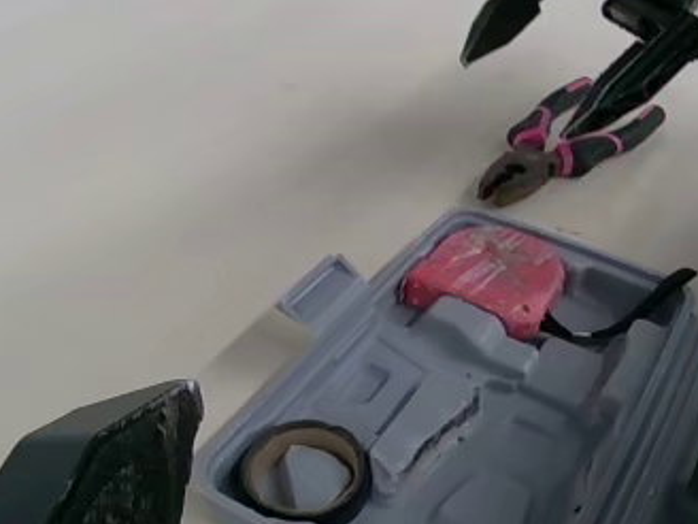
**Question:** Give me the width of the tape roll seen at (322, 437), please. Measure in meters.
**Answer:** 0.05 meters

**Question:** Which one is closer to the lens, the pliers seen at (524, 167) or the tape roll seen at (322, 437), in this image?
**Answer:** the tape roll

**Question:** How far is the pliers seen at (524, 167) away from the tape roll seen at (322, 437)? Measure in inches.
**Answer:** 8 inches

